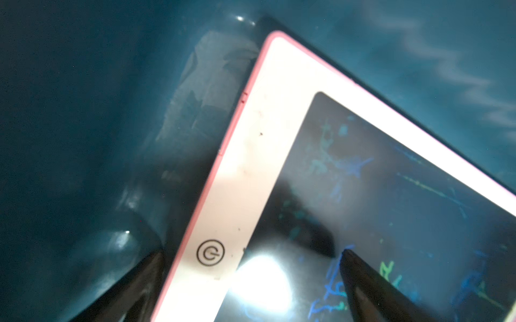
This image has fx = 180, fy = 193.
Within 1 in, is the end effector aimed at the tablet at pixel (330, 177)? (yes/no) no
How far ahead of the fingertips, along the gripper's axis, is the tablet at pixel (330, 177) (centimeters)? 2
